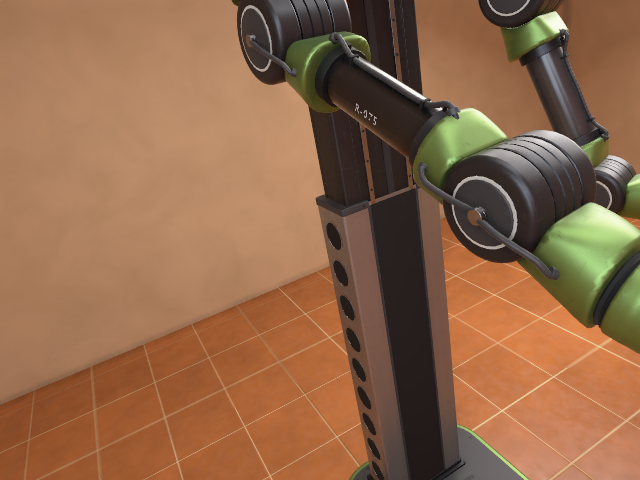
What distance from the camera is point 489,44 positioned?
3.31m

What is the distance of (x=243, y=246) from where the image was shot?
2870 mm

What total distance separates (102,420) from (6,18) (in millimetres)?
1892

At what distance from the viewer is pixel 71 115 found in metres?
2.24

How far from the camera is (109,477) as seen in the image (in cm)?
188.7

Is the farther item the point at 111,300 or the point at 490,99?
the point at 490,99

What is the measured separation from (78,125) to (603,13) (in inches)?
142.39

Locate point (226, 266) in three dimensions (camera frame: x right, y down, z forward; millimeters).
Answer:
(-584, 166, 2855)

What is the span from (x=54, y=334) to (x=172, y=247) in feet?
2.54

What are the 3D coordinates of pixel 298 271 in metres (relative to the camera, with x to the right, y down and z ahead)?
(-0.147, 0.215, 3.113)

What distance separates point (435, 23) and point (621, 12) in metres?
1.39

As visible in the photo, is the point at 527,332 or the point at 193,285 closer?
the point at 527,332

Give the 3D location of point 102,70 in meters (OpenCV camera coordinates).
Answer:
(-1.070, -0.834, 2.247)

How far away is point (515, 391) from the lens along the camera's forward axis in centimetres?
190.0

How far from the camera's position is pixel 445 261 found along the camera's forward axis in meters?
2.98

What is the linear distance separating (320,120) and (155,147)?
5.999 ft

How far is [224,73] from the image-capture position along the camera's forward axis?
99.13 inches

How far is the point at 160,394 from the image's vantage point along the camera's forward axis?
90.66 inches

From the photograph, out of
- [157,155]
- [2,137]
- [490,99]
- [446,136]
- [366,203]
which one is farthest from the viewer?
[490,99]

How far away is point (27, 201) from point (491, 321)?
2404 mm

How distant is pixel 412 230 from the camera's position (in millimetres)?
1007

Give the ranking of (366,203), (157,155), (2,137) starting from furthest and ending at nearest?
(157,155) > (2,137) > (366,203)

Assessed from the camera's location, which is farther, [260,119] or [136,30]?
[260,119]
